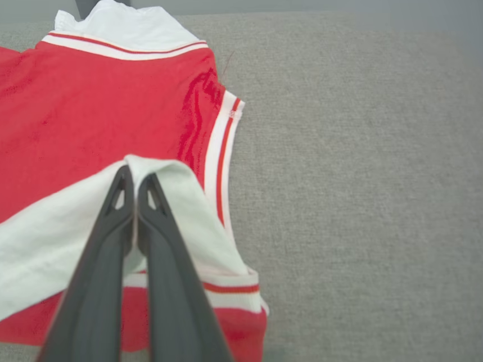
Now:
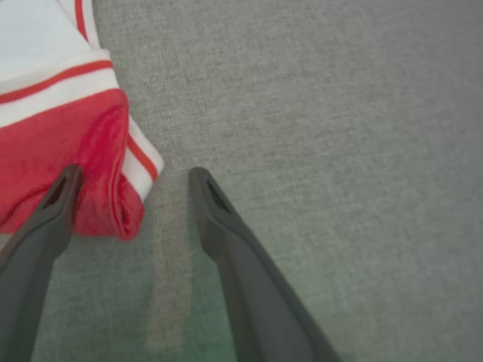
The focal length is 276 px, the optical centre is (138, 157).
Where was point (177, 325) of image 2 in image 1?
out of view
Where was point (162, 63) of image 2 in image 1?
[270, 236]
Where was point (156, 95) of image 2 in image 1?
[264, 259]
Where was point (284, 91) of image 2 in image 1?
[353, 272]
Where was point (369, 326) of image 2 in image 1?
out of view
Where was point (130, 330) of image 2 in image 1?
out of view
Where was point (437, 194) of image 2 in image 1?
out of view
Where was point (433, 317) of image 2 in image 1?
out of view
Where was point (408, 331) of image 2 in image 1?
out of view
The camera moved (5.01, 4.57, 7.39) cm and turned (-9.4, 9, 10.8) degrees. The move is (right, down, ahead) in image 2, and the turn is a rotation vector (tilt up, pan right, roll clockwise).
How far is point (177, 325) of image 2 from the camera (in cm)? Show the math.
Same point in image 1: out of view, so can't triangulate
Depth ~ 9.2 cm
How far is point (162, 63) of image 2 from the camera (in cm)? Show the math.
Same point in image 1: (270, 236)
Lens distortion: small
With the camera's turn undone = (270, 236) rotated by (9.4, -9, -10.8) degrees = (225, 166)
Disparity in y = 166 - 63 = 103 px
Pixels from centre = 166 - 157 = 9 px
Depth = (focal length * move down - pixels from centre * move ahead) / disparity = (276 * 4.57 - 9 * 7.39) / 103 = (1261.32 - 66.51) / 103 = 1194.81 / 103 = 11.6 cm
